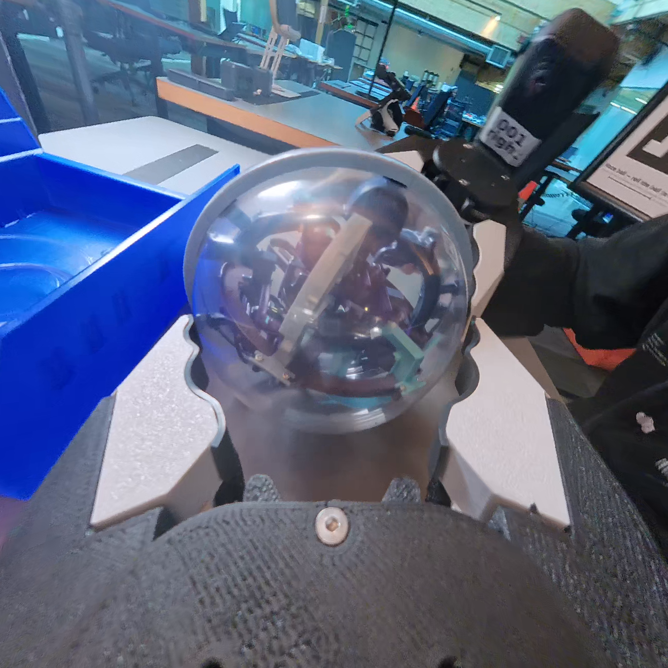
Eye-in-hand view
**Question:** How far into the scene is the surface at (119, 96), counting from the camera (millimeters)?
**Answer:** approximately 2938 millimeters

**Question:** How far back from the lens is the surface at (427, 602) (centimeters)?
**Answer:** approximately 4.2 centimeters

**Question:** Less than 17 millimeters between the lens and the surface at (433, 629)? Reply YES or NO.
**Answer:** NO

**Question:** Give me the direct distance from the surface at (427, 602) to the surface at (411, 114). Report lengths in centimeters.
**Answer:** approximately 329.6 centimeters

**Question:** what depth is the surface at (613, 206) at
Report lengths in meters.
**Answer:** approximately 0.633 meters

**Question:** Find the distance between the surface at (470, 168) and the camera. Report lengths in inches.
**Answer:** approximately 8.7 inches

